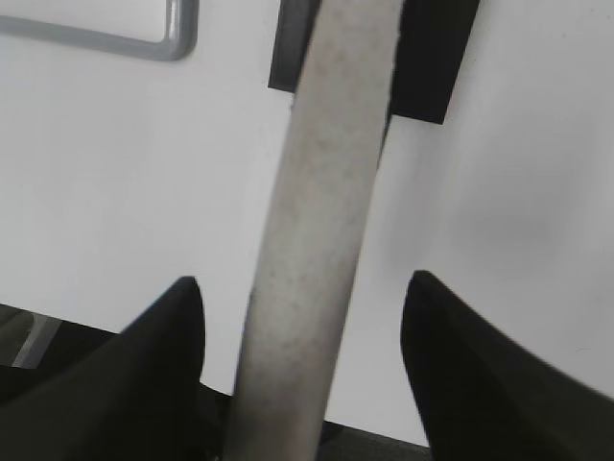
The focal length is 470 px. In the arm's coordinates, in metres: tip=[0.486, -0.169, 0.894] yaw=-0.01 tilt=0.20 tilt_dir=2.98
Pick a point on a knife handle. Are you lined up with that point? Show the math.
Knife handle: at (325, 192)
Where the gripper would land: (304, 311)
Offset right in the image ≈ 0.010 m
Offset up in the image ≈ 0.045 m
Image right, in the arm's axes = (cos(yaw), sin(yaw)) = (cos(-0.01), sin(-0.01)) = (1.000, -0.010)
Image up, in the arm's axes = (-sin(yaw), cos(yaw)) = (0.010, 1.000)
Move = offset right × image right + offset up × image up = 0.010 × (1.000, -0.010) + 0.045 × (0.010, 1.000) = (0.010, 0.045) m
Target = tip + move = (0.486, -0.169) + (0.010, 0.045) = (0.496, -0.124) m
Distance to move = √(0.010² + 0.045²) = 0.046 m
Lined up (within 0.02 m)? 0.046 ≥ 0.02, so no
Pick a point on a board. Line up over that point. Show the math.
Board: at (177, 43)
Where the gripper would land: (304, 311)
Offset right in the image ≈ -0.074 m
Offset up in the image ≈ 0.058 m
Image right, in the arm's axes = (cos(yaw), sin(yaw)) = (cos(-0.01), sin(-0.01)) = (1.000, -0.010)
Image up, in the arm's axes = (-sin(yaw), cos(yaw)) = (0.010, 1.000)
Move = offset right × image right + offset up × image up = -0.074 × (1.000, -0.010) + 0.058 × (0.010, 1.000) = (-0.073, 0.059) m
Target = tip + move = (0.486, -0.169) + (-0.073, 0.059) = (0.413, -0.110) m
Distance to move = √((-0.073)² + 0.059²) = 0.094 m
Already lined up (within 0.02 m)? 0.094 ≥ 0.02, so no
